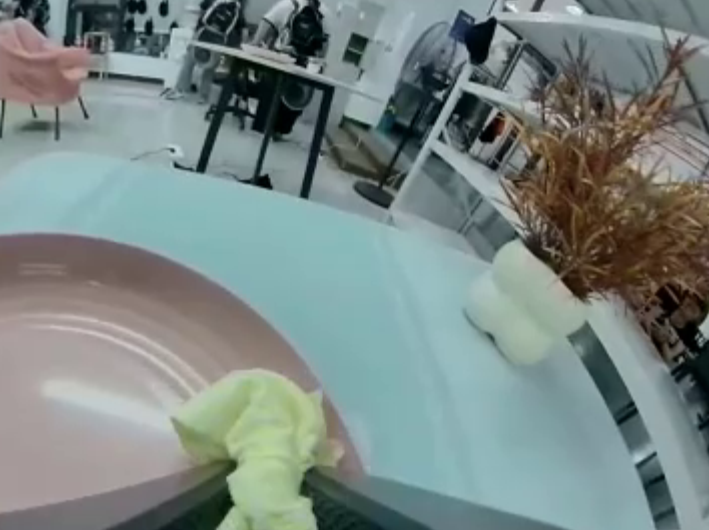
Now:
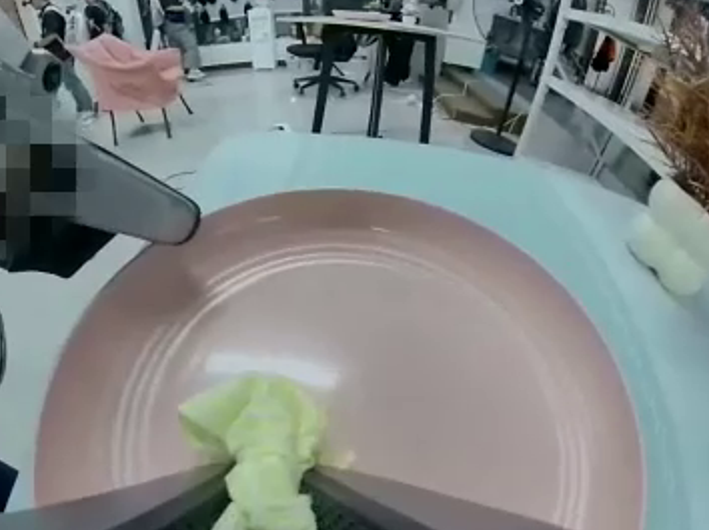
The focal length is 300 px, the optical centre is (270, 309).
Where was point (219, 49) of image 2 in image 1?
[134, 59]
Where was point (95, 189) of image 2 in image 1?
moved
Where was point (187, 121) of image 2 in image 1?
[78, 125]
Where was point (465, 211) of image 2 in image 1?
[262, 268]
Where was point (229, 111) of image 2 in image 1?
[128, 123]
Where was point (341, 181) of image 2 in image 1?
[127, 221]
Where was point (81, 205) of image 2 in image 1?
moved
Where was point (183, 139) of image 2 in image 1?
[71, 143]
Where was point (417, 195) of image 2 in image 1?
[210, 245]
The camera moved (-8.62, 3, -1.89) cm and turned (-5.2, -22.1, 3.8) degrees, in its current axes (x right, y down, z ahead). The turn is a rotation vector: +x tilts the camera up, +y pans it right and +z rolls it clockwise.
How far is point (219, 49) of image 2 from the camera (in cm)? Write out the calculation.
Match in image 1: (134, 59)
Lens distortion: too large to triangulate
Depth ≈ 348.2 cm
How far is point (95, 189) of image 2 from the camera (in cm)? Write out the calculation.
Match in image 1: it moved, so can't triangulate
Depth ≈ 10.9 cm
